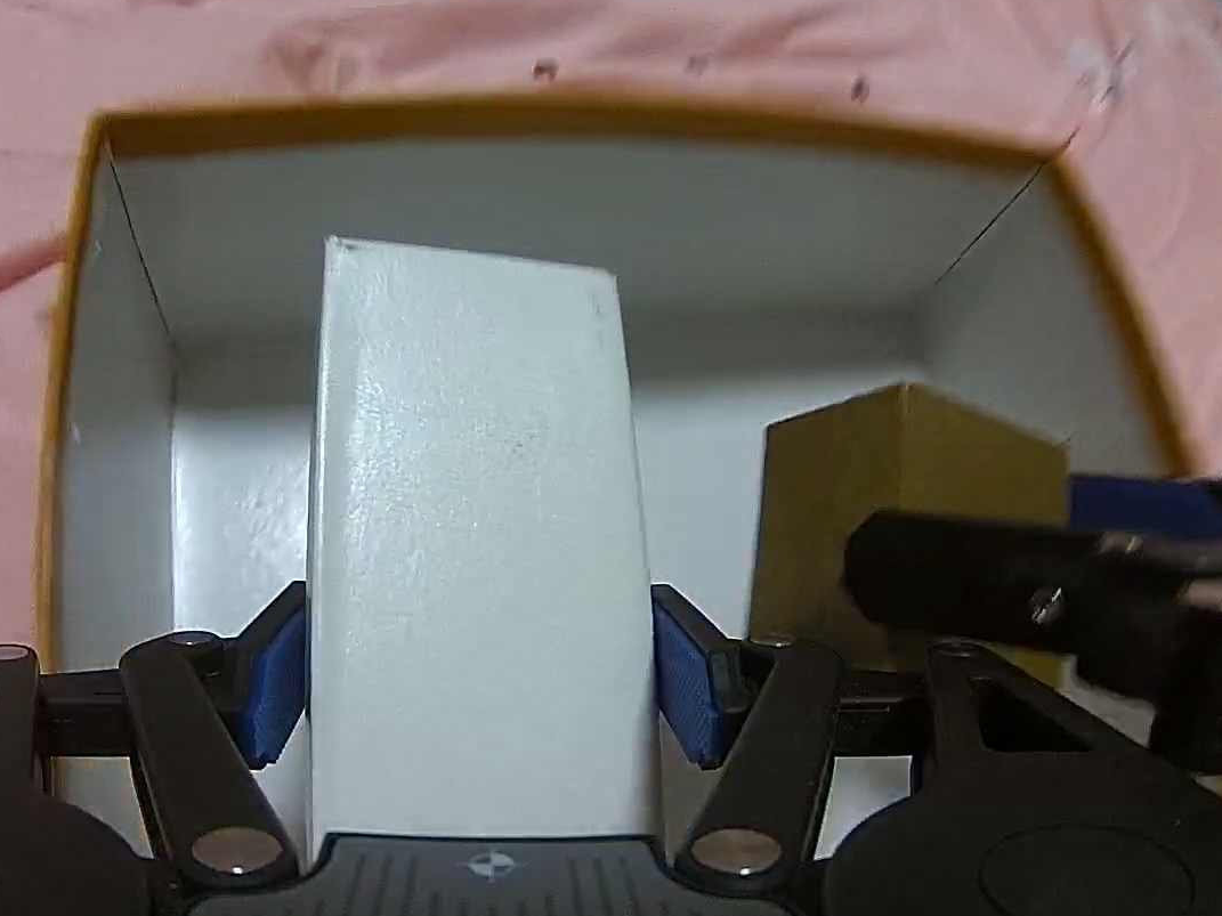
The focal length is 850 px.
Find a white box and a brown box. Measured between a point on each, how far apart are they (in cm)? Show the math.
White box: at (476, 525), depth ≈ 11.9 cm
Brown box: at (914, 447), depth ≈ 13.2 cm
Offset across the image ≈ 7.5 cm
Depth offset = 13.2 − 11.9 = 1.3 cm
Distance = √(offset across the image² + depth offset²) = √(7.5² + 1.3²) = 7.6 cm
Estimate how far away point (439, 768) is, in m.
0.10
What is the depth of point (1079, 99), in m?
0.46
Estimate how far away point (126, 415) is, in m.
0.20
